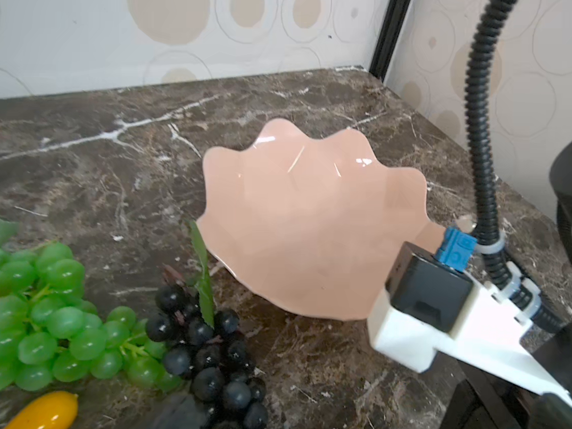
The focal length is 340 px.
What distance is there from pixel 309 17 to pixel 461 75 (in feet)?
0.994

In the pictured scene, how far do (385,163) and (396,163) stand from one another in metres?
0.019

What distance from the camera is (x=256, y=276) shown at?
0.307 meters

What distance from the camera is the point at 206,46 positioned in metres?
0.569

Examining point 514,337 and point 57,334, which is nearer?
point 514,337

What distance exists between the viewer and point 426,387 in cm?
29.0

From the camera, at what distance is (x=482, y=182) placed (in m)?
0.139

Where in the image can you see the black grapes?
[216, 369]

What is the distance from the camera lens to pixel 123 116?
485 millimetres

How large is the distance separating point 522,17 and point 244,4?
450 millimetres

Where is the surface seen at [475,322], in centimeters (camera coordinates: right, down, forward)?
(8.6, 4.6, 14.0)

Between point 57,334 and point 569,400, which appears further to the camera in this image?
point 57,334

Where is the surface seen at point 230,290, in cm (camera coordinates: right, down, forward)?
(-4.8, 6.6, 33.9)

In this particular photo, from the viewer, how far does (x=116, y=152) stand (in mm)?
441

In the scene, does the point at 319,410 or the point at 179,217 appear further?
the point at 179,217

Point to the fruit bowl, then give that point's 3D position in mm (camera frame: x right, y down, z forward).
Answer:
(300, 210), at (20, -4, 403)

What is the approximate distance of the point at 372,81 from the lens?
68.5 centimetres

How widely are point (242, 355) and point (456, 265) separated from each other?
0.180 m

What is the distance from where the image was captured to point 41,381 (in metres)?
0.254
